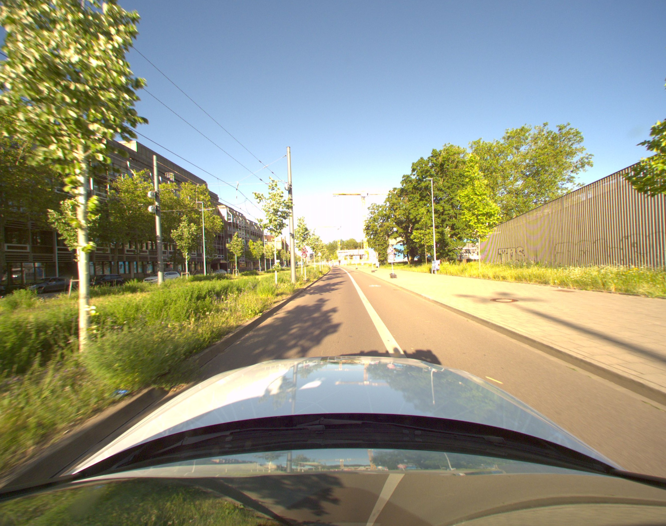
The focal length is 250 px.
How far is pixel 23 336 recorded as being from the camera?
338 centimetres

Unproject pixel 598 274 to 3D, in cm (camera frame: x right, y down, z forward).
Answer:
(1006, 50, 962)

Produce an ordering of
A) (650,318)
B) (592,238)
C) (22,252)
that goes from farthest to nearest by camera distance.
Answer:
(22,252) → (592,238) → (650,318)

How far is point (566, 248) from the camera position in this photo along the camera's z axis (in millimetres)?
18731

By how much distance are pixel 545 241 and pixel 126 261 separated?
5652cm

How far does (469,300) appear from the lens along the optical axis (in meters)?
8.62

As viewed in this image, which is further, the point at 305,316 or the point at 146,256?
the point at 146,256

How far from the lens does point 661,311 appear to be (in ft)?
17.9

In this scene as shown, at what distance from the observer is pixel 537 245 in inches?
859

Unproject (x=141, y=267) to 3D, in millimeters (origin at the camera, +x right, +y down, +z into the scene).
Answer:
(-36041, 1040, 45833)

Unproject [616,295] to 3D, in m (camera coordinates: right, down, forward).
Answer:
(8.39, 1.02, 7.50)

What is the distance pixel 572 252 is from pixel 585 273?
32.7 feet

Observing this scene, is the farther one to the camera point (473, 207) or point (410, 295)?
point (473, 207)

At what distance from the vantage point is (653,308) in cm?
577

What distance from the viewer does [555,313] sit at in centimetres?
598

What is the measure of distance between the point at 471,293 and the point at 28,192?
43.5 metres

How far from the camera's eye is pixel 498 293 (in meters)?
9.53

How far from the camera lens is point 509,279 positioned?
13.2 metres

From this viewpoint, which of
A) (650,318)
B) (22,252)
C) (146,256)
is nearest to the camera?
(650,318)

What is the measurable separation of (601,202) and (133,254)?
5836cm

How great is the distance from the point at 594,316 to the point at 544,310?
96 cm

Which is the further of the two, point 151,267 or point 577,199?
point 151,267

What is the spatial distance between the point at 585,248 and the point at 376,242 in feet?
121
